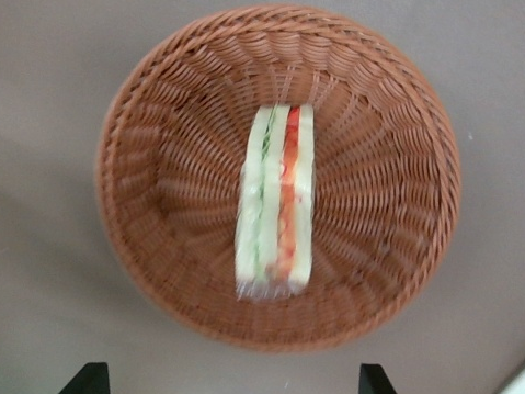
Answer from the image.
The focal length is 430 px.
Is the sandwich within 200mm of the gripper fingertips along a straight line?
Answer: yes
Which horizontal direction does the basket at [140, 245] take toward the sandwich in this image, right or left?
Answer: right
